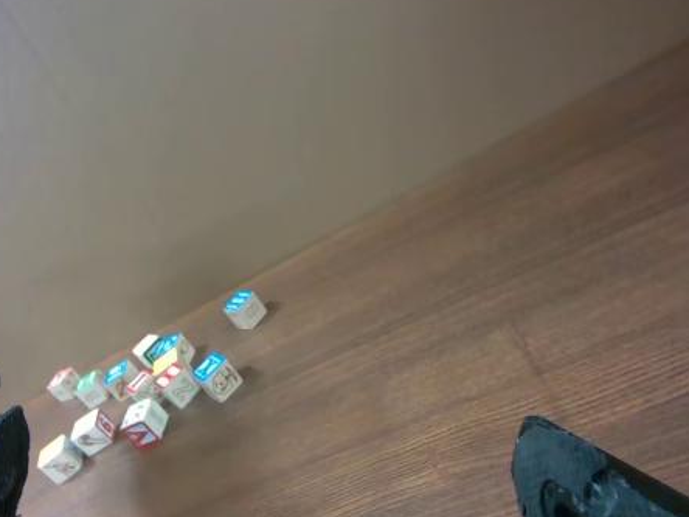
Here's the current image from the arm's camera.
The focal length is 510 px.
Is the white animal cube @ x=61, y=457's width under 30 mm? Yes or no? no
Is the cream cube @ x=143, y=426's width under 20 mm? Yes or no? no
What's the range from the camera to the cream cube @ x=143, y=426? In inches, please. ~18.3 in
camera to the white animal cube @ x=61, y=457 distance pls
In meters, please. ~0.505 m
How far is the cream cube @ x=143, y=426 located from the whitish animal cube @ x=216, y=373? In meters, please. ~0.085 m
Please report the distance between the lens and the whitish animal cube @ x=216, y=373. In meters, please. ~0.459 m
